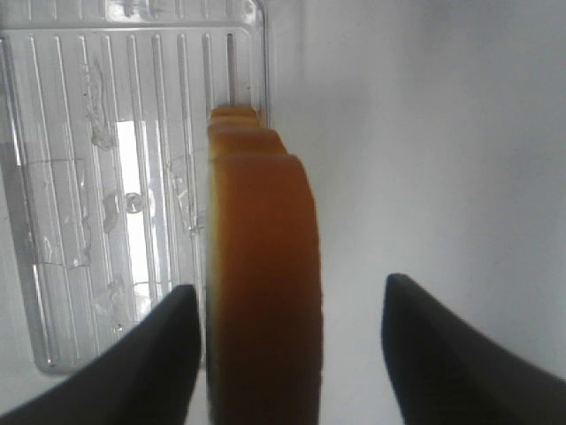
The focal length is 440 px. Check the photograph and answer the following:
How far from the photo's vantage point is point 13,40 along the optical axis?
20.0 cm

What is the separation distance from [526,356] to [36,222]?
0.882 ft

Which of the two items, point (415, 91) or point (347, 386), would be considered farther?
point (347, 386)

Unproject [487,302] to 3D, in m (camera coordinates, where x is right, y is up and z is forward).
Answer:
(0.110, -0.057, 0.240)

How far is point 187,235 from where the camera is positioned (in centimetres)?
22.4

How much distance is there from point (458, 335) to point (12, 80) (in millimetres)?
212

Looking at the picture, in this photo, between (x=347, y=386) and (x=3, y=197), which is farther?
(x=347, y=386)

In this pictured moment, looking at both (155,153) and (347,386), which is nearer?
(155,153)

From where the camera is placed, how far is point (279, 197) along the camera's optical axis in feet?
0.313

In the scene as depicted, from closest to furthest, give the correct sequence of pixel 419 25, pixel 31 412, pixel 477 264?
pixel 31 412, pixel 419 25, pixel 477 264

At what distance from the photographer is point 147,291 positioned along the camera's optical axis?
23.0cm

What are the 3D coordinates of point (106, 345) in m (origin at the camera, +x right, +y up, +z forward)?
(-0.094, -0.079, 0.237)

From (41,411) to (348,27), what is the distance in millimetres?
190

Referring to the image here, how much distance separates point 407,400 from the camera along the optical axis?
104mm

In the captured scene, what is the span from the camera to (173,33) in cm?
20.2

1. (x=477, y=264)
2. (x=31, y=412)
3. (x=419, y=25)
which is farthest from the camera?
(x=477, y=264)

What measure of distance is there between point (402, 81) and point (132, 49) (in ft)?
0.416

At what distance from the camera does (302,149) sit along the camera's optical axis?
0.714ft

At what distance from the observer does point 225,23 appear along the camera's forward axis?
20.3 cm

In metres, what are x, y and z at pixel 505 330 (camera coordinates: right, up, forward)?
(0.121, -0.073, 0.244)

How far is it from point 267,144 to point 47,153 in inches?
5.69

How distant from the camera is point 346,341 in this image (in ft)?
0.794

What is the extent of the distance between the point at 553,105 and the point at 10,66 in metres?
0.256
